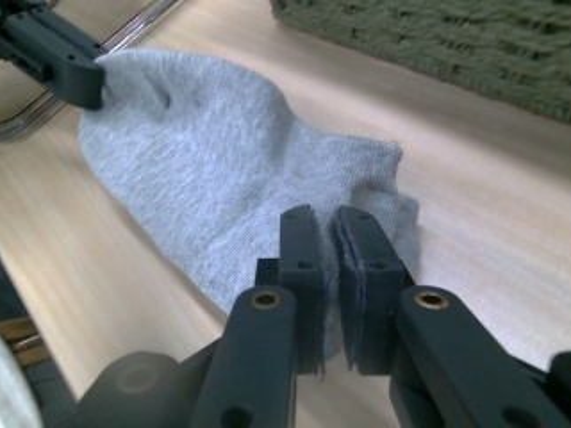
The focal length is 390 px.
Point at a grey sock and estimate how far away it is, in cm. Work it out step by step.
Position in the image: (202, 152)
Endpoints: (197, 283), (287, 105)
Apparent span = sqrt((287 - 197)**2 + (283 - 105)**2) = 199 px
True span ~ 7.2 cm
Distance from the camera = focal length * true span / apparent span = 390 * 7.2 / 199 = 14.1 cm
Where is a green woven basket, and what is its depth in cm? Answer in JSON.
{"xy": [564, 57], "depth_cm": 13.0}
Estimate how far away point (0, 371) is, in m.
0.220
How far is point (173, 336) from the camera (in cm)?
15.2
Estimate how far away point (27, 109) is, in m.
0.247
